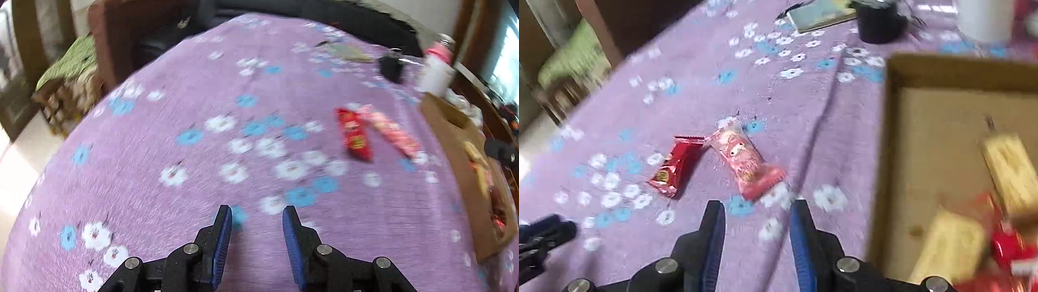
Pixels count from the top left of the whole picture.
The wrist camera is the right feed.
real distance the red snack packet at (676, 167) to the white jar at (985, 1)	39.9 centimetres
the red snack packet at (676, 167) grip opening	2.9 centimetres
